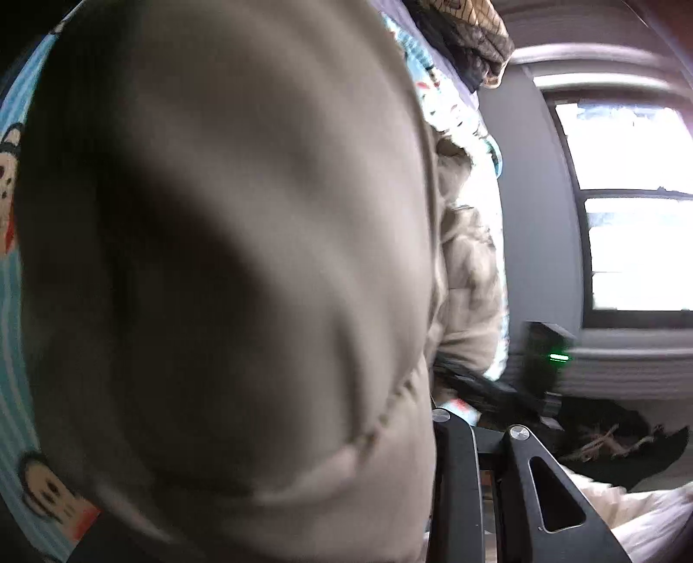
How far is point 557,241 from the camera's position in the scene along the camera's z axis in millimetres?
998

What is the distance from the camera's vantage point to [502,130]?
40.62 inches

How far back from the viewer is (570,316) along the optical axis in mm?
1007

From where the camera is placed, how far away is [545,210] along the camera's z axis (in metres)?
1.01

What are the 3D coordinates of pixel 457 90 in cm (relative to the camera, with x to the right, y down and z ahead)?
(31.2, -58.0, 56.2)

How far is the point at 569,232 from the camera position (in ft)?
3.12

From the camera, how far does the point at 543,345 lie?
20.9cm

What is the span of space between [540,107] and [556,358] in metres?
1.50

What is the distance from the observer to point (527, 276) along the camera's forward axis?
111.6cm

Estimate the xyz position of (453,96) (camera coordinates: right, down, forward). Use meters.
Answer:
(0.278, -0.516, 0.529)

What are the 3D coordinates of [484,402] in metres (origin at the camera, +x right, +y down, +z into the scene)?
(0.137, 0.111, 0.229)

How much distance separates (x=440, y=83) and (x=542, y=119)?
0.99m

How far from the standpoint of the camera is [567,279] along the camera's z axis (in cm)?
99.7

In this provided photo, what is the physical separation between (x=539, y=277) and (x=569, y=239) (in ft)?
0.86

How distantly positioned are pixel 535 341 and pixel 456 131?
0.56 m

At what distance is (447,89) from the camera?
50.0 centimetres

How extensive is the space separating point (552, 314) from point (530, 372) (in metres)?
1.21
